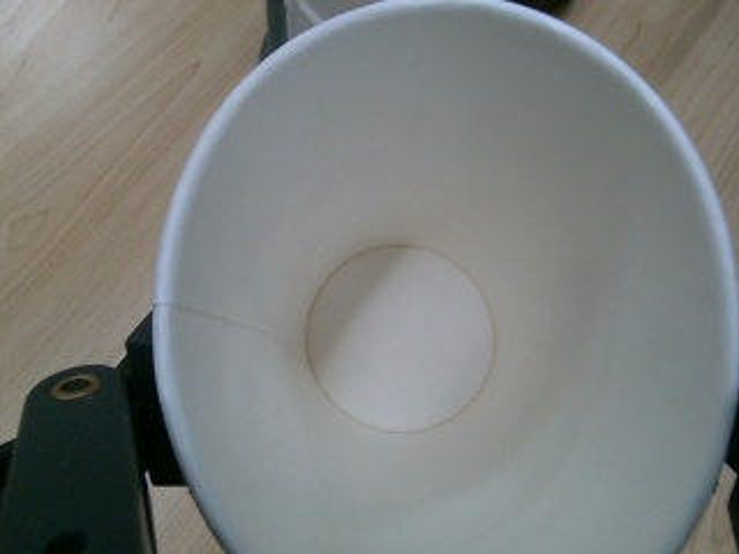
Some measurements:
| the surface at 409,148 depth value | 109 mm |
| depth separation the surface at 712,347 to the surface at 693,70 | 184 mm |
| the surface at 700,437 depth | 70 mm |
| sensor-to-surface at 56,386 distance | 68 mm |
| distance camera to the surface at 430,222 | 146 mm |
